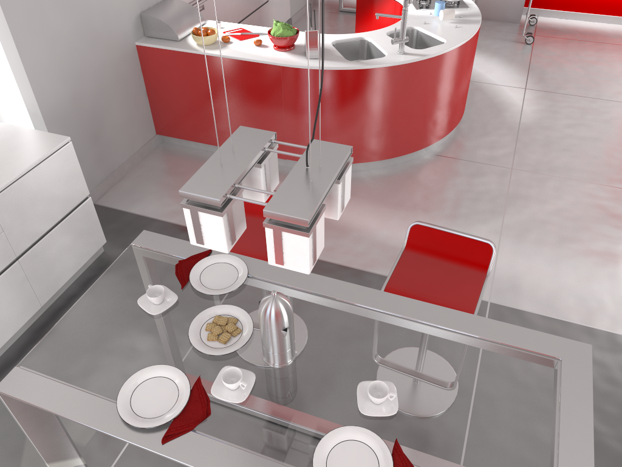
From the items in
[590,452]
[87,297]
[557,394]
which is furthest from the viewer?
[87,297]

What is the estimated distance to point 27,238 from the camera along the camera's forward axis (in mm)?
2894

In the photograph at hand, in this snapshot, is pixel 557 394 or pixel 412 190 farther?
pixel 412 190

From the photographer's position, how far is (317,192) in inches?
45.3

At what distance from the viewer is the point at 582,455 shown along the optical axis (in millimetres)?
1455

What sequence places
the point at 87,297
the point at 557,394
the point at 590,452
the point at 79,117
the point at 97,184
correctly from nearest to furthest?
the point at 590,452, the point at 557,394, the point at 87,297, the point at 79,117, the point at 97,184

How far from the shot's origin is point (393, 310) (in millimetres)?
1856

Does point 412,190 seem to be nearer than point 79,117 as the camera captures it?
No

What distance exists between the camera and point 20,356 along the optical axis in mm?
2961

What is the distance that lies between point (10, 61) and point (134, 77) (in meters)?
1.06

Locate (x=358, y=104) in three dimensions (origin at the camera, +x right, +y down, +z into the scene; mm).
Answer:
(342, -923, 3869)

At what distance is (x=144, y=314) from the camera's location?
1861 millimetres

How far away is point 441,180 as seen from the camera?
164 inches

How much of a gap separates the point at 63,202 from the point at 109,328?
1.55 meters

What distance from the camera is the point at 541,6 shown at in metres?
6.81

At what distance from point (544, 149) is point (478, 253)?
2.57 metres

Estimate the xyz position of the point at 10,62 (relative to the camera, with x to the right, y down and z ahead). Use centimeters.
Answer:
(-179, -102, 320)

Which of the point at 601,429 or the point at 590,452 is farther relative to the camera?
the point at 601,429

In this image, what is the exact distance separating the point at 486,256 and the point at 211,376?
1.32m

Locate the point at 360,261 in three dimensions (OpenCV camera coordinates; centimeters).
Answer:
(32, 18, 349)

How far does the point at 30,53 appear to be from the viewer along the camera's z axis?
3.21 meters

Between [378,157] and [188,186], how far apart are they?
3.16 m

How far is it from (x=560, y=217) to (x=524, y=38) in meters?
3.41
